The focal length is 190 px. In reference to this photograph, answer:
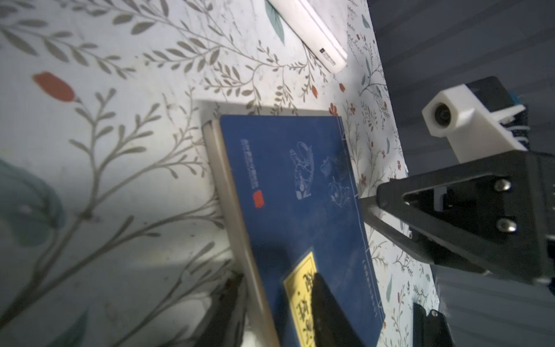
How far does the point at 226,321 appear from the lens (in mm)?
66

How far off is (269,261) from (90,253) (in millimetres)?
65

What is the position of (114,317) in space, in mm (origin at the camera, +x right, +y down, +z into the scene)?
(-55, 45, 65)

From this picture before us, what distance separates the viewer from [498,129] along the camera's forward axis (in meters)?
0.142

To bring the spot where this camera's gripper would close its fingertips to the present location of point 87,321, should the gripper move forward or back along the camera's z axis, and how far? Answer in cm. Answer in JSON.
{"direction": "back", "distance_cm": 3.3}

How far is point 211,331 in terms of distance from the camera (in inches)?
2.45

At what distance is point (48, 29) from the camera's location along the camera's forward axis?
6.3 centimetres

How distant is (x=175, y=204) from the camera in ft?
0.270

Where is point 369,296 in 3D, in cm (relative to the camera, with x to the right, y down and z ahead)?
(7.5, 9.4, 15.9)

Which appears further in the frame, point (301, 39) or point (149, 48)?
point (301, 39)

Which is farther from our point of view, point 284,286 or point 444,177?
point 444,177

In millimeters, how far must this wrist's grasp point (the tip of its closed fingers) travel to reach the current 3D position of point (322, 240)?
43

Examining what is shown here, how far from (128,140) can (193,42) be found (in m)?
0.057

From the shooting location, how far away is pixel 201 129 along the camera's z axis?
0.095m

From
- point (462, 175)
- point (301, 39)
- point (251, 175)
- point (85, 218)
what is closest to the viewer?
point (85, 218)

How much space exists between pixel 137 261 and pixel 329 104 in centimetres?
17.9

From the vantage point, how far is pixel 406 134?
390mm

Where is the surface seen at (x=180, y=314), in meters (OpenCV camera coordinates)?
(-0.039, 0.053, 0.078)

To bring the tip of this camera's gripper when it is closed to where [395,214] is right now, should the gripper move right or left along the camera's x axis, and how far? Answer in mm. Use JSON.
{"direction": "right", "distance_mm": 73}

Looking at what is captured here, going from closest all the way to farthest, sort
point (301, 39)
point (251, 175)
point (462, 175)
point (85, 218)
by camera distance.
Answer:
1. point (85, 218)
2. point (251, 175)
3. point (462, 175)
4. point (301, 39)

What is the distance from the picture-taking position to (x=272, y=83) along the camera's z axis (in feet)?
0.438

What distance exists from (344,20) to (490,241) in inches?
7.86

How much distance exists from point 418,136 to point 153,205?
17.69 inches

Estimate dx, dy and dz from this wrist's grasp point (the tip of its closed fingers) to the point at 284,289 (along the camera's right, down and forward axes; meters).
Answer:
(0.004, 0.002, 0.000)

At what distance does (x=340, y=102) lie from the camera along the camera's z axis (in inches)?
7.91

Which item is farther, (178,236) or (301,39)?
(301,39)
